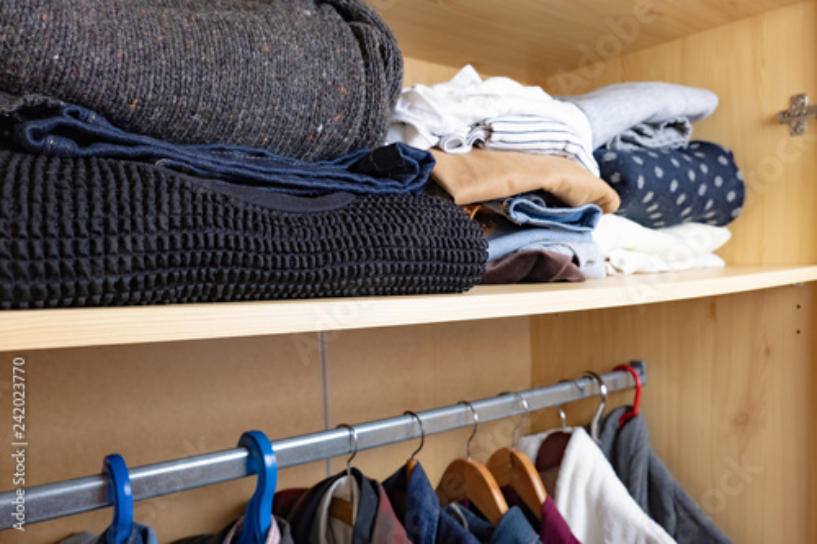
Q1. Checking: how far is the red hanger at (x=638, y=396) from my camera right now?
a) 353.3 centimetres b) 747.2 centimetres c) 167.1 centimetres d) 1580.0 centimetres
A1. c

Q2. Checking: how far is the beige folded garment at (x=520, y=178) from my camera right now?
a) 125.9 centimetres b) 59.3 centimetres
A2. a

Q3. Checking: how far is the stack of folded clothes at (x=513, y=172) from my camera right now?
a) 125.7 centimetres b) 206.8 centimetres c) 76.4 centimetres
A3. a

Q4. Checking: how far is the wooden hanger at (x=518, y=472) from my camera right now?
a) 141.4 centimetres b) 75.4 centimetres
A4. a

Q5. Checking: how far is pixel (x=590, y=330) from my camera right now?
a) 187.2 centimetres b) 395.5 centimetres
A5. a

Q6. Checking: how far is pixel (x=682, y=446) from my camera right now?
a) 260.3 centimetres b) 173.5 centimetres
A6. b

